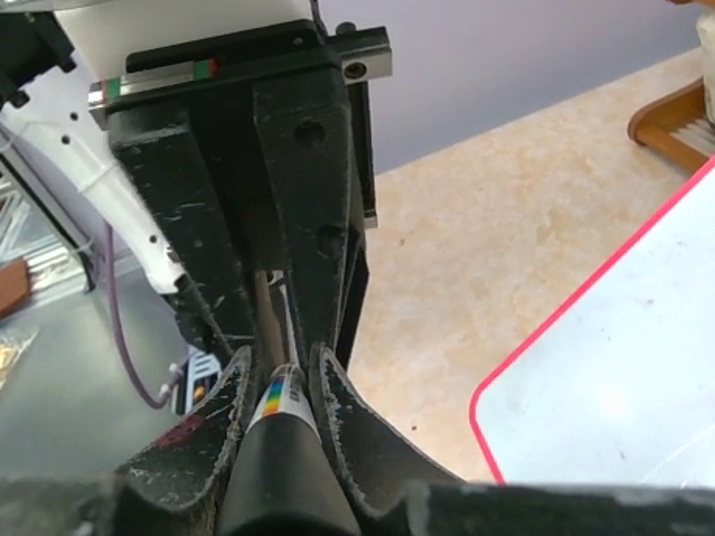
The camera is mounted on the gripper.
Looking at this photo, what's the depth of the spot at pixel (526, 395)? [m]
I'd say 0.443 m.
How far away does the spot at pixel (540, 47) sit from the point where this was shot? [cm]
Its depth is about 78.5 cm.
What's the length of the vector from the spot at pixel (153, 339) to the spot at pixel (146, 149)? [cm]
approx 61.3 cm
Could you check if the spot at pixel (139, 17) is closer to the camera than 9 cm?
No.
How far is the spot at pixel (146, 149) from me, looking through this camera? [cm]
Roughly 14.7 cm from the viewpoint.
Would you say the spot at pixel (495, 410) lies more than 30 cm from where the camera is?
Yes.
